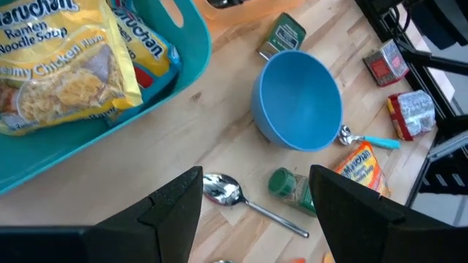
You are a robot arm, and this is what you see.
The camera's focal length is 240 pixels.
- The small packet @ (153, 53) sits toward which compass direction, west or east, if this photo was taken with the camera level and looking north?
- west
- On a round trip from its current spot to the small packet @ (153, 53) and back, does the gripper's outbound leg head left in the camera view?
- yes
